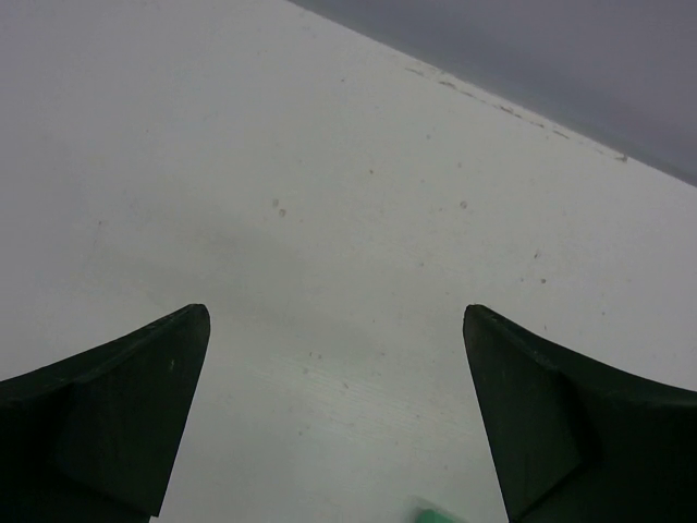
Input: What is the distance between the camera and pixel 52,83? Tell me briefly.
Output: Roughly 358 millimetres.
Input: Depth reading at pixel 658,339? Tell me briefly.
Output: Its depth is about 429 millimetres.
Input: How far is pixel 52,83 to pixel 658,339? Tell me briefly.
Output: I get 617 millimetres.
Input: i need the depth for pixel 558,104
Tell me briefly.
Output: Pixel 558,104 sits about 501 millimetres away.
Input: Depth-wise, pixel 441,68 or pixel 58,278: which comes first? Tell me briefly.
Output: I'd say pixel 58,278.
